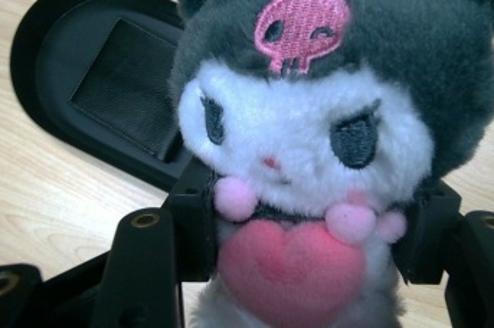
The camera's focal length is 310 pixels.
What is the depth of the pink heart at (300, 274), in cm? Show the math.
Physical span ≈ 3.5 cm
Opposite edges: (219, 271), (363, 278)
Span in pixels = √((363 - 219)² + (278 - 271)²) = 144 px
Depth = focal length · physical span / span in pixels = 310 · 3.5 / 144 = 7.5 cm
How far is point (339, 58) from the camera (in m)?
0.064
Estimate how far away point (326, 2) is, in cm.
6.3
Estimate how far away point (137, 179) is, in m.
0.297
